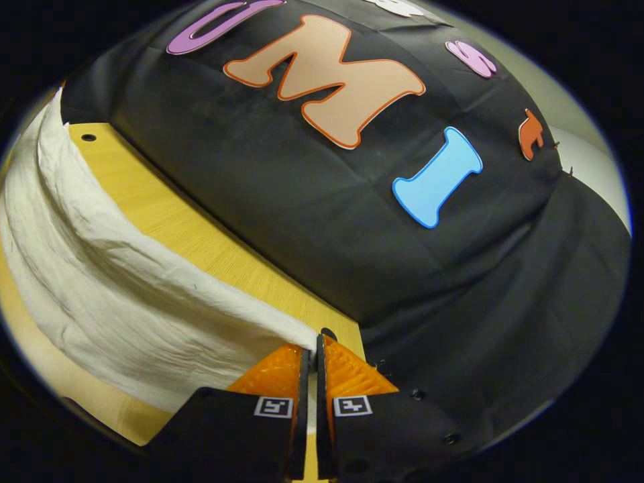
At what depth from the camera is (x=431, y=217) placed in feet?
1.46

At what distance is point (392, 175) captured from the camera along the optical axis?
40.3 cm

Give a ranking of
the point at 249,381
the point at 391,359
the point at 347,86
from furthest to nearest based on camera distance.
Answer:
the point at 391,359, the point at 347,86, the point at 249,381

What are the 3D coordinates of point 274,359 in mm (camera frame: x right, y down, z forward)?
(-25, 72, 97)

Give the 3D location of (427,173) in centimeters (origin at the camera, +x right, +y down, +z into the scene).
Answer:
(22.8, -16.6, 40.0)

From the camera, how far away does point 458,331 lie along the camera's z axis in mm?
554

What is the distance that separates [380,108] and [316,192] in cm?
23.8

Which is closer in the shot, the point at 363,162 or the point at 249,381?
the point at 249,381

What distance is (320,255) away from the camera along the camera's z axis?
477 millimetres

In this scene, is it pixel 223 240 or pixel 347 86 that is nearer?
pixel 347 86

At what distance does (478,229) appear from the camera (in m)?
0.48

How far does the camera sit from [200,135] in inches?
13.74

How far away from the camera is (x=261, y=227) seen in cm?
43.7

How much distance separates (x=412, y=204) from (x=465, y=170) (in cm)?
18.3

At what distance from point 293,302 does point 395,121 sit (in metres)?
0.48

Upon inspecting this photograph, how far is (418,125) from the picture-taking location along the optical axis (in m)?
0.35

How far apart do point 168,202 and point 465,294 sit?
91.1 cm

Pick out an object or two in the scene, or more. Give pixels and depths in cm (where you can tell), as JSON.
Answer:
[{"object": "trousers", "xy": [102, 282]}, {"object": "table", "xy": [183, 228], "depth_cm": 34.8}]
